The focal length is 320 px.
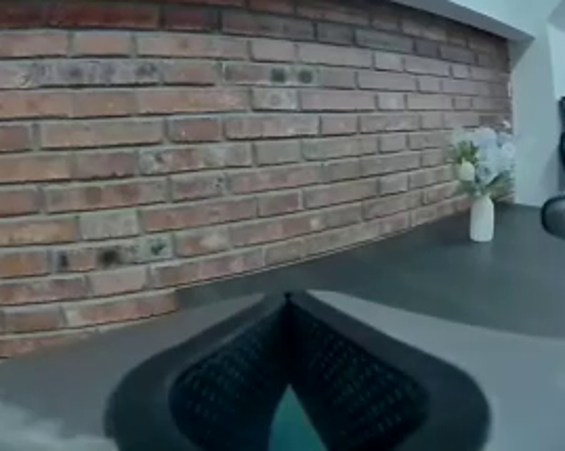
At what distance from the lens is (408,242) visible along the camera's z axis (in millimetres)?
848

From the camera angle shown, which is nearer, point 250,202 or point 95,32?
point 95,32

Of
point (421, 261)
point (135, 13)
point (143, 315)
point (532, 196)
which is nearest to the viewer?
point (135, 13)

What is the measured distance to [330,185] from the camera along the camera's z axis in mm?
778

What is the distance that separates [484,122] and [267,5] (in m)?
0.926

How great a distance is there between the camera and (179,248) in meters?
0.648

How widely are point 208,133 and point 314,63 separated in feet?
1.001

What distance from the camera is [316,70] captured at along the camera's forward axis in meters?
0.684

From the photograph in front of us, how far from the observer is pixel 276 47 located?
0.626m

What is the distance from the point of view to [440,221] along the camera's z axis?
0.978 metres

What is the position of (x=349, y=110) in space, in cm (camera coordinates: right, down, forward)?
(17.2, -28.5, 75.2)

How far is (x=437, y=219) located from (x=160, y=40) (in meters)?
0.943

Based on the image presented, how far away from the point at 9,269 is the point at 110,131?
33.3 centimetres

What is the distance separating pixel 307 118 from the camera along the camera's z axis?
0.705 meters

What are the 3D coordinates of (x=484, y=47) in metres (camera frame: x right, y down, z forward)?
(0.794, -0.642, 0.969)

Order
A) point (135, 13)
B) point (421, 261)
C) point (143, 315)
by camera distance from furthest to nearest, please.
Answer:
point (421, 261) → point (143, 315) → point (135, 13)

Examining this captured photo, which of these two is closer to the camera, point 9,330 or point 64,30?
point 64,30

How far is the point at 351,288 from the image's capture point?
652 mm

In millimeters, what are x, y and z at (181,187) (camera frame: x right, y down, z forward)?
(-201, -70, 619)

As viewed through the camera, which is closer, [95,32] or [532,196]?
[95,32]

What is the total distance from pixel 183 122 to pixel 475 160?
65.5cm

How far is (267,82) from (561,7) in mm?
1295

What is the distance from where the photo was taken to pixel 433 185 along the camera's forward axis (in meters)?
0.959
